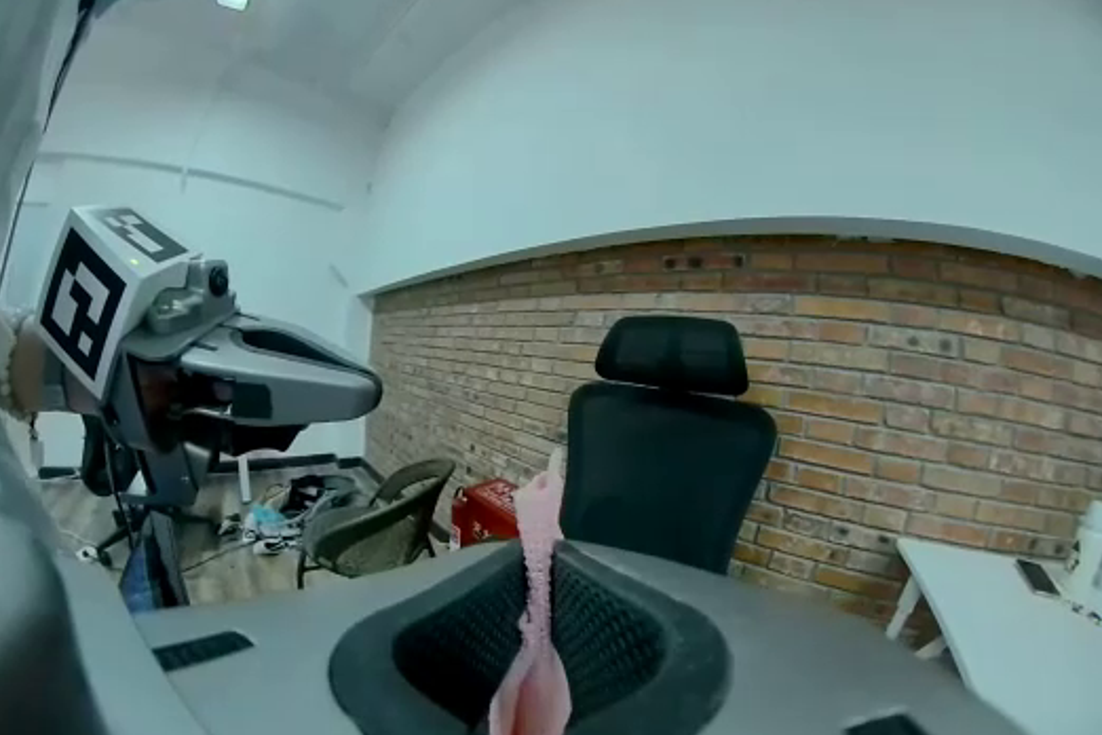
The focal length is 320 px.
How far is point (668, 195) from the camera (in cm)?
87.0
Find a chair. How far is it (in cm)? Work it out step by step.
Position in the image: (663, 438)
Opposite edges: (568, 411), (770, 459)
Size in the image = √((770 - 568)² + (459 - 411)²) = 208 px
Real size ≈ 60.4 cm
Depth = focal length × real size / size in the image = 320 × 60.4 / 208 = 92.9 cm
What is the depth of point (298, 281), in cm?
243.1
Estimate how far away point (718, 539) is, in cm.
71.3
